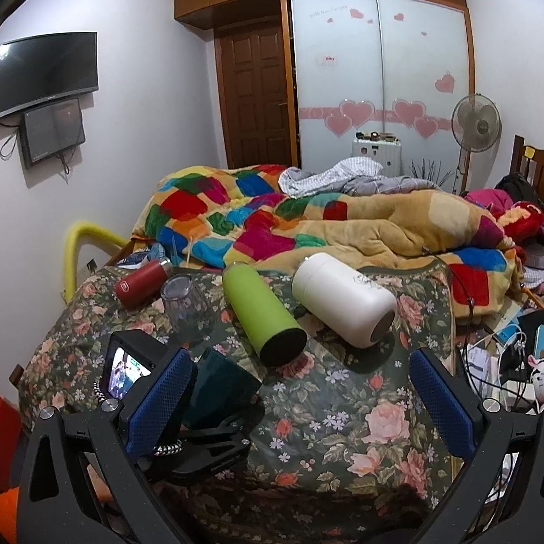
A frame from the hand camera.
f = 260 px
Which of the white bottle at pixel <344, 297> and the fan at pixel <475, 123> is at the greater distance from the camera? the fan
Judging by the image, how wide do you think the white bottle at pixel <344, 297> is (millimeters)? 80 millimeters
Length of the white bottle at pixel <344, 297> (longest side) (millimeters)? 145 millimeters
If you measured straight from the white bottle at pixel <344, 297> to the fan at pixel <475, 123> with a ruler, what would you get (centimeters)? 172.1 centimeters
